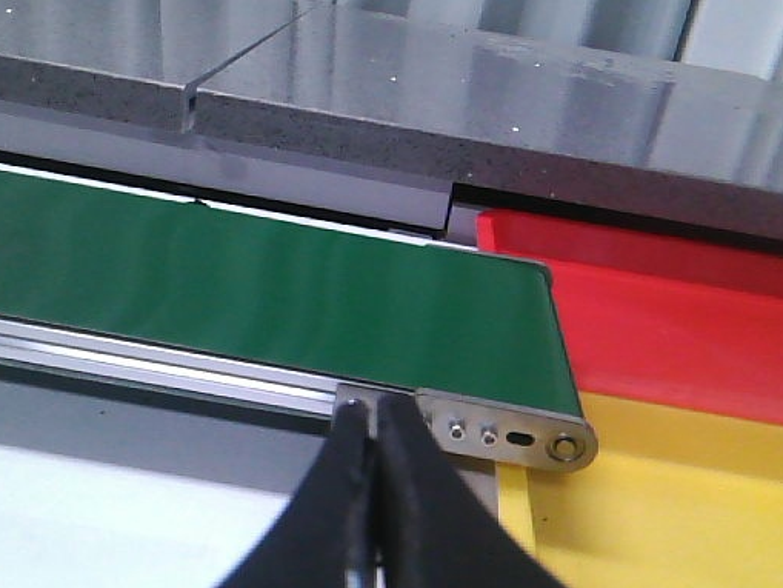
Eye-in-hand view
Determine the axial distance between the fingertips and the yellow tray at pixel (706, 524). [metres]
0.200 m
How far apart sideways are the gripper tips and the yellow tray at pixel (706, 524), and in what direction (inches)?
right 6.4 in
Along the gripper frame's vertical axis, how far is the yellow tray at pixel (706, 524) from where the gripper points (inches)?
down 7.2 in
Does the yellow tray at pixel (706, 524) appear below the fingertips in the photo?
yes
